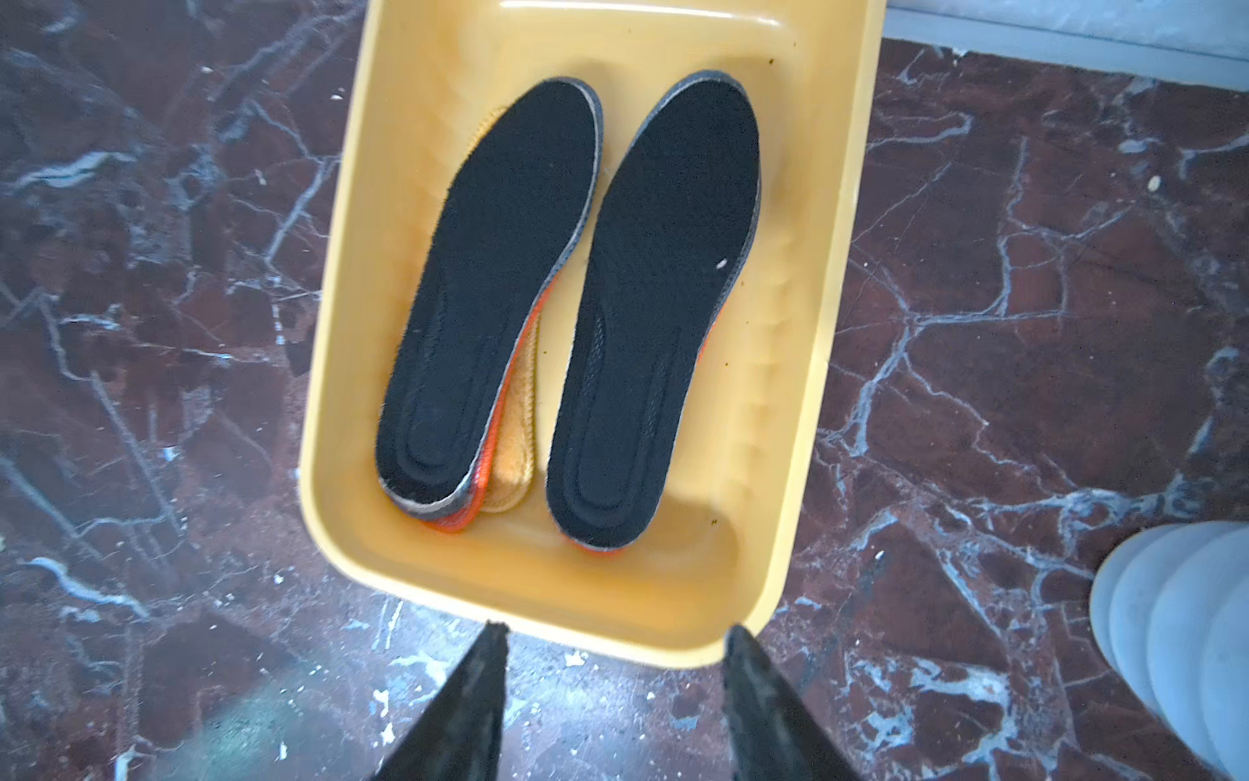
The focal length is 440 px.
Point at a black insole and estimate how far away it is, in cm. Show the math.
Location: (674, 232)
Opposite edges: (585, 285), (709, 329)
Span in the image = √((709 - 585)² + (329 - 285)²) = 132 px
Real span ≈ 7.2 cm
Distance = focal length × real span / span in the image = 440 × 7.2 / 132 = 24.0 cm
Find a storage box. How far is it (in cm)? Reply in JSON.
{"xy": [453, 58], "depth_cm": 27.6}
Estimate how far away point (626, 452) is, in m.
0.241
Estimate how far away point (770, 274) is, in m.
0.262
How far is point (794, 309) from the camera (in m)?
0.228
